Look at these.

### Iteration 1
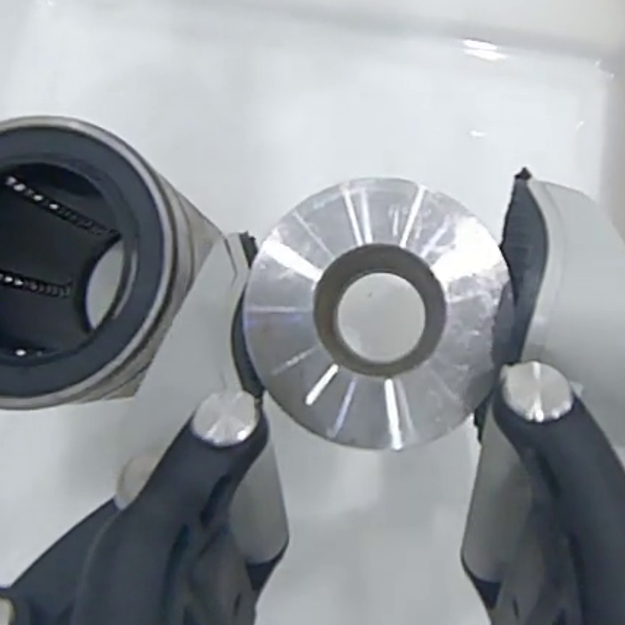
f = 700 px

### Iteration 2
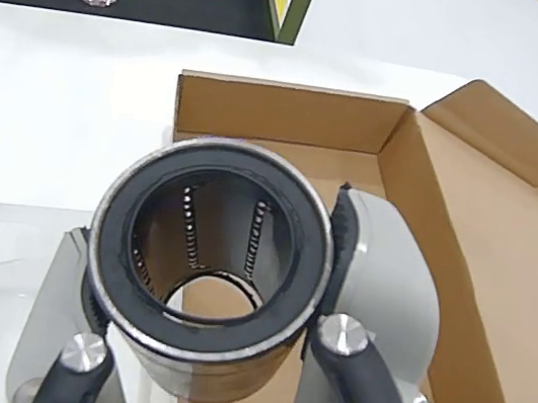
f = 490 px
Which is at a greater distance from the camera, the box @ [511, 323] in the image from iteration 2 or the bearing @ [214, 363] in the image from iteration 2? box
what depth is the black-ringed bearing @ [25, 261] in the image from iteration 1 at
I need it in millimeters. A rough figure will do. 145
